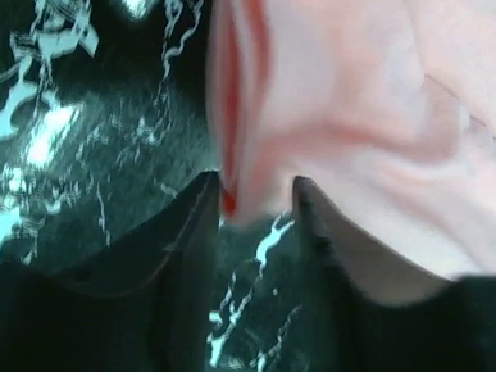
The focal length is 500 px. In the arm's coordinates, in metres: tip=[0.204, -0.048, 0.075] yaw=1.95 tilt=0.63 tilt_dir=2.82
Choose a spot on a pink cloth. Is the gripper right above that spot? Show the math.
Pink cloth: at (441, 45)
Going straight down, the gripper lands at: (187, 110)
Offset right in the picture ≈ 0.129 m
Offset up in the picture ≈ 0.016 m
Picture right, in the arm's axes = (cos(yaw), sin(yaw)) = (cos(1.95), sin(1.95)) = (-0.370, 0.929)
Picture up, in the arm's axes = (-sin(yaw), cos(yaw)) = (-0.929, -0.370)
Move = offset right × picture right + offset up × picture up = 0.129 × (-0.370, 0.929) + 0.016 × (-0.929, -0.370) = (-0.063, 0.114) m
New position = tip + move = (0.204, -0.048) + (-0.063, 0.114) = (0.141, 0.066) m
Length of the move = √((-0.063)² + 0.114²) = 0.130 m
Lined up (within 0.02 m)? 0.130 ≥ 0.02, so no
